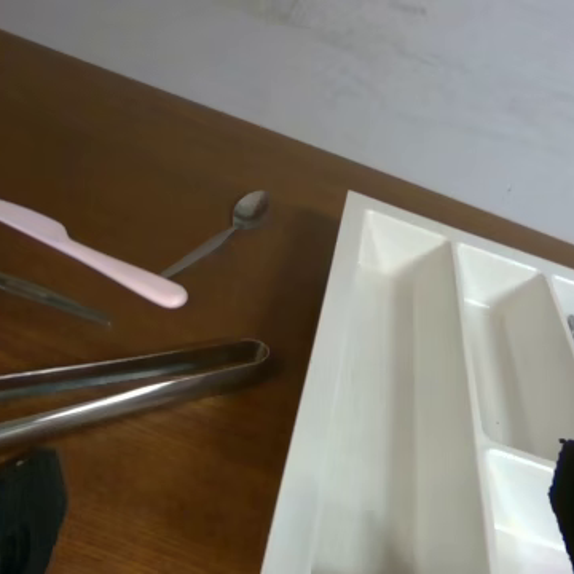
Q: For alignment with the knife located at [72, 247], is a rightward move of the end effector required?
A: No.
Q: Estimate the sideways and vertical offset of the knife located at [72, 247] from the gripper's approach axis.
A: You'd move 0.163 m left and 0.058 m down.
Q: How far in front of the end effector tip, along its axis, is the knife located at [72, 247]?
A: Roughly 0.256 m ahead of the tips.
